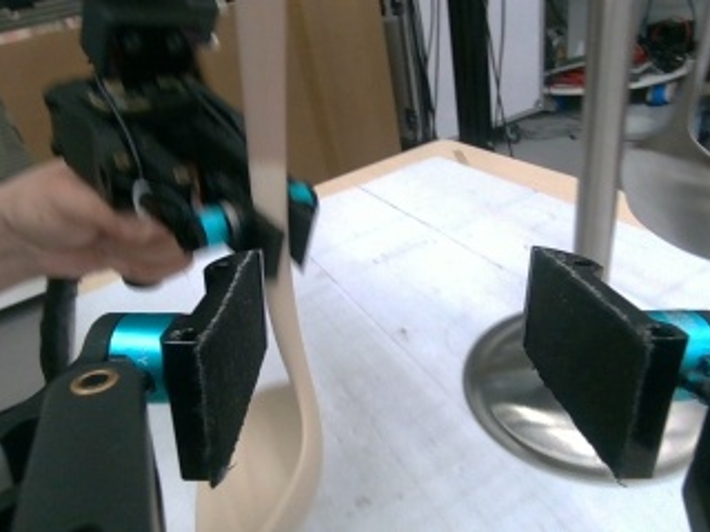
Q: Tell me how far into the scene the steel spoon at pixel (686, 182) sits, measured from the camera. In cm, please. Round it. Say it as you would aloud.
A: Twenty-six centimetres.
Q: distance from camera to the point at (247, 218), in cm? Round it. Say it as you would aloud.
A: Seventeen centimetres.
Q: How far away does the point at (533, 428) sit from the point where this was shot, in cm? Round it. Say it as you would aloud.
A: Twenty-eight centimetres.
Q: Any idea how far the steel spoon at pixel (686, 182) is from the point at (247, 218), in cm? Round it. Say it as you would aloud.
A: Twenty-three centimetres.
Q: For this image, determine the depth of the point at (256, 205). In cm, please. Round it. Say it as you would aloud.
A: Eighteen centimetres.
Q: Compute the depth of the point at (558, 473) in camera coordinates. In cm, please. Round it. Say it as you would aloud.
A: Twenty-six centimetres.
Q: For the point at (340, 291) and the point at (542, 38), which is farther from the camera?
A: The point at (542, 38).
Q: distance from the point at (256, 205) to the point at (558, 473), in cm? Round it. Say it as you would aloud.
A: Twenty-two centimetres.
